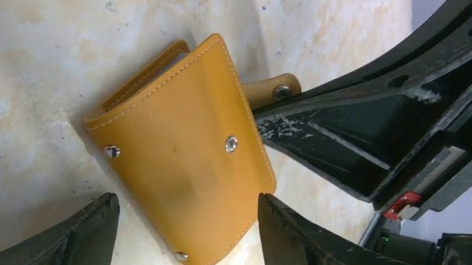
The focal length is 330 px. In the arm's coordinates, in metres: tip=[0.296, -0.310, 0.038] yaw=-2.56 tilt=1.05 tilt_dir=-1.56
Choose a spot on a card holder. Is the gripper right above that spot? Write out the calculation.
Card holder: pixel (185, 158)
Spot straight below the gripper: (170, 198)
Gap right in the image ≈ 0.005 m
Gap up in the image ≈ 0.018 m
Image right, in the arm's axes = (cos(yaw), sin(yaw)) = (cos(-2.56), sin(-2.56)) = (-0.836, -0.549)
Image up, in the arm's axes = (-sin(yaw), cos(yaw)) = (0.549, -0.836)
Move = gap right · image right + gap up · image up = 0.005 · (-0.836, -0.549) + 0.018 · (0.549, -0.836) = (0.006, -0.018) m
New position = tip + move = (0.296, -0.310) + (0.006, -0.018) = (0.302, -0.328) m
Length of the move = √(0.006² + (-0.018)²) = 0.019 m
Lined up (within 0.02 m)? 0.019 < 0.02, so yes
